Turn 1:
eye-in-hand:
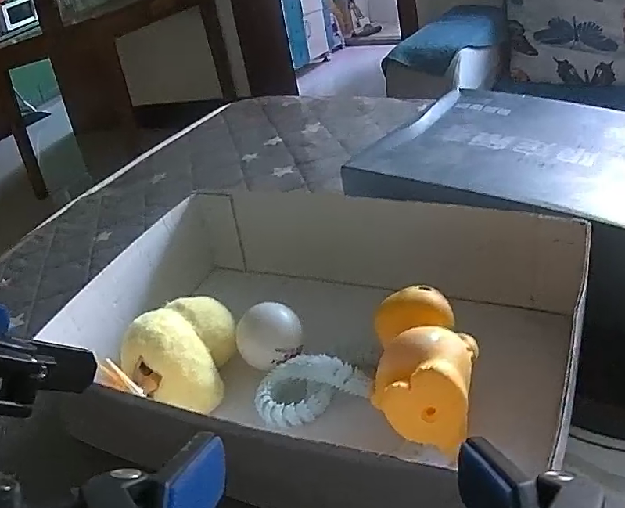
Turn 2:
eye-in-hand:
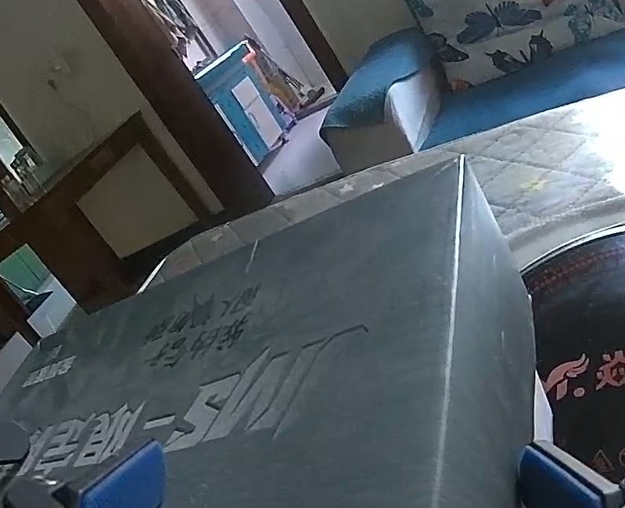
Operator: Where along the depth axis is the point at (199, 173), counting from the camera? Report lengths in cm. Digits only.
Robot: 268.5
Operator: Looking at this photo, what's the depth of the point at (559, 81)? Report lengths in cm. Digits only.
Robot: 136.2
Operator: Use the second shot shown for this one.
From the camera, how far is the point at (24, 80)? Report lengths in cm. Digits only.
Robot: 259.1
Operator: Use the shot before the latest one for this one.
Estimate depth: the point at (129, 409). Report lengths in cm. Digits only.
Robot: 25.3
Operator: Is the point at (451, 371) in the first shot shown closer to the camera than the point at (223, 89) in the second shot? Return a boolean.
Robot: True
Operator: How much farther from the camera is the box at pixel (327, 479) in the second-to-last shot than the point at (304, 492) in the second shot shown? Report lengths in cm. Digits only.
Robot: 10.6
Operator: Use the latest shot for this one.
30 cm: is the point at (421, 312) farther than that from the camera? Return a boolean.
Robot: False
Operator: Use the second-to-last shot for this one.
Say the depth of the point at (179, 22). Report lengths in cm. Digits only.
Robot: 263.0
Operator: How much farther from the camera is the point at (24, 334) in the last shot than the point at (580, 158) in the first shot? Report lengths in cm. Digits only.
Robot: 210.6
